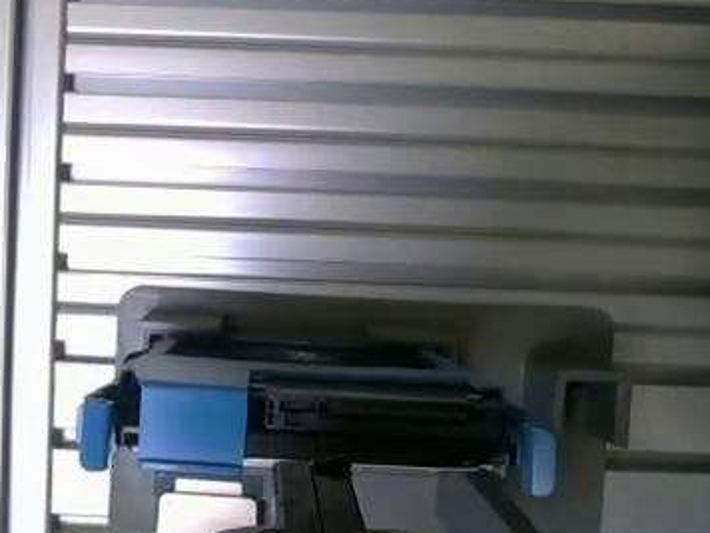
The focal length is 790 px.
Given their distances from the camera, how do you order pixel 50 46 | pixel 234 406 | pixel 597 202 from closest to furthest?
pixel 234 406
pixel 50 46
pixel 597 202

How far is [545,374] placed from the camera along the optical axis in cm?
33.8

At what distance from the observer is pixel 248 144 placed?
1.135 feet

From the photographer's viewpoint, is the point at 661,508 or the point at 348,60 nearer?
the point at 348,60

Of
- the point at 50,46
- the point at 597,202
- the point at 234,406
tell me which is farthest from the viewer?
the point at 597,202

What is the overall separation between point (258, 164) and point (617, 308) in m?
0.171

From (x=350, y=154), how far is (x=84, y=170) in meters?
0.118

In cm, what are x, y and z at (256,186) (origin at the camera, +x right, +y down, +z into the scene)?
(-4.4, -3.5, 34.7)

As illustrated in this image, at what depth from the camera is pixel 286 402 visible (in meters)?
0.198

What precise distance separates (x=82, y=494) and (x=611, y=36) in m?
0.309

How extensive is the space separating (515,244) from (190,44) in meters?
0.168

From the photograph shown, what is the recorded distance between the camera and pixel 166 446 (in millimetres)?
188

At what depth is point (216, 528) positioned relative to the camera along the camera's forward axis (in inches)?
12.93

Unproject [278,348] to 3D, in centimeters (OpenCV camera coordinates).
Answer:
(-3.0, 3.2, 30.5)

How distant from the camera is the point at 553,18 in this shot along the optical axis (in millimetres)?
358

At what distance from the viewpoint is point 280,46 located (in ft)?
1.135

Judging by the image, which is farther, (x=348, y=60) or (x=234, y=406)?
(x=348, y=60)

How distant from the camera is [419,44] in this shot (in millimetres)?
352

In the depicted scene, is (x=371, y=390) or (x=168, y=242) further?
(x=168, y=242)

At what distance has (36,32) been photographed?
334 millimetres

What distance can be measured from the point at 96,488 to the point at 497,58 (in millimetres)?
260

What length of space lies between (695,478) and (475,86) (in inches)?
7.84

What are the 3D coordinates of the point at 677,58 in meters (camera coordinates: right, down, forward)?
(0.140, -0.091, 0.364)
